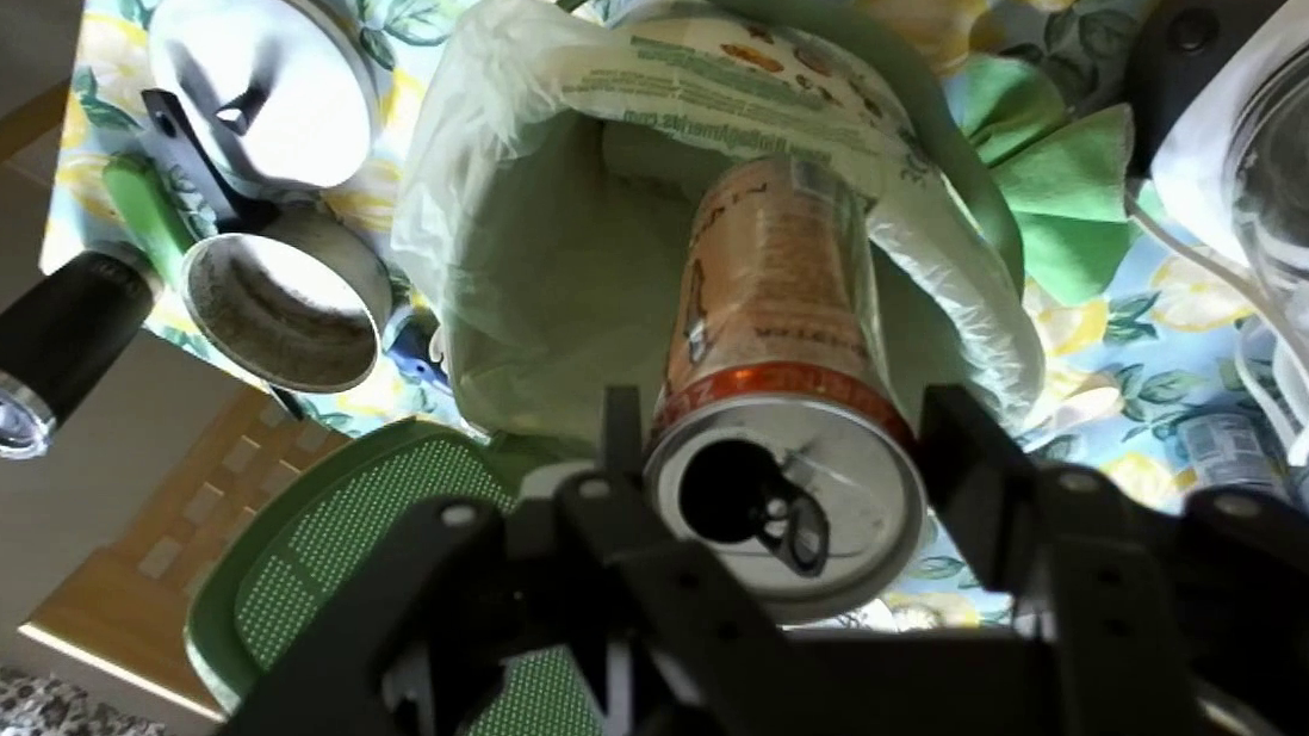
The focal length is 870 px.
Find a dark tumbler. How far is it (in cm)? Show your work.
Position in the image: (38, 352)
Opposite edges: (6, 309), (82, 401)
Size in pixels = sqrt((82 - 6)^2 + (401 - 309)^2) = 119 px
True size: about 9.0 cm
Distance from the camera = focal length * true size / size in pixels = 870 * 9.0 / 119 = 65.8 cm
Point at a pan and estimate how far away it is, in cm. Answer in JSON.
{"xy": [285, 313], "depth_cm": 76.5}
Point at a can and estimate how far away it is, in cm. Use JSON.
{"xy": [771, 277], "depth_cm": 18.6}
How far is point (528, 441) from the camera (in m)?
0.444
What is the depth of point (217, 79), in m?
0.589
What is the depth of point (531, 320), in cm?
42.9
